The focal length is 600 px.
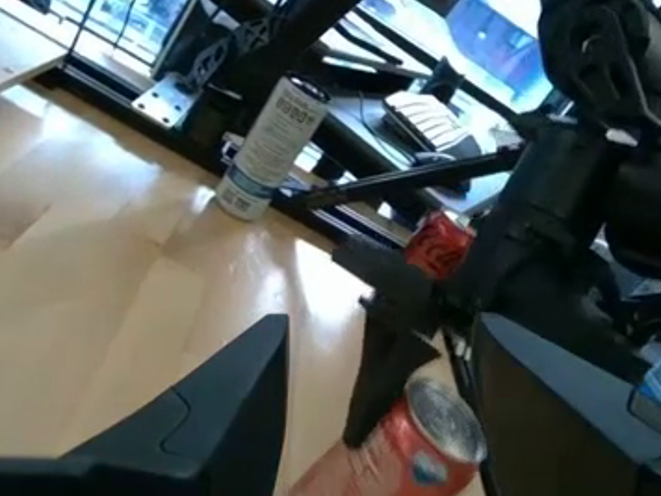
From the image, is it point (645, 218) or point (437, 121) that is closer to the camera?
point (645, 218)

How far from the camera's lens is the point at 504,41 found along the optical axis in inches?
136.37

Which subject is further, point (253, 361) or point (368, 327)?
point (368, 327)

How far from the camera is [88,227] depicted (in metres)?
0.482

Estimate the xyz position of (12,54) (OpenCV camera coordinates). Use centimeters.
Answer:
(-29.3, -17.8, 54.1)

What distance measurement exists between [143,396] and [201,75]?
41.4 cm

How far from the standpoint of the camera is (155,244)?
1.696ft

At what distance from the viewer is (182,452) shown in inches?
2.35

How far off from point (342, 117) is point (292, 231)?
0.339 metres

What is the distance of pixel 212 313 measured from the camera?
48.6 cm

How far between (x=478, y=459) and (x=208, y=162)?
1.575 ft

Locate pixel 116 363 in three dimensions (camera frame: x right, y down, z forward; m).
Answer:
(-0.139, 0.074, 0.389)

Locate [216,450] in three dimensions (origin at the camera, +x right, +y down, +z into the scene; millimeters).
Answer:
(-12, 21, 61)

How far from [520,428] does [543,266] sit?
0.240 metres

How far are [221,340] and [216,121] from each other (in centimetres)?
30.6

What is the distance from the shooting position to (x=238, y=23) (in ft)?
3.235

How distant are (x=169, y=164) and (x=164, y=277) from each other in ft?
0.659

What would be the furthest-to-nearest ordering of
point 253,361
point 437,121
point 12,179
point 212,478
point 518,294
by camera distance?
point 437,121
point 12,179
point 518,294
point 253,361
point 212,478

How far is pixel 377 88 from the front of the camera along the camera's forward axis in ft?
4.039

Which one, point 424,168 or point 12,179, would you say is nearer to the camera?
point 12,179

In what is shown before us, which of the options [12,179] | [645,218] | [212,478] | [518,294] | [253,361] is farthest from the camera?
[12,179]

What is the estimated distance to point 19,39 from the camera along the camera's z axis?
574mm

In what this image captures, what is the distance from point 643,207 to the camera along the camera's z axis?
0.934ft
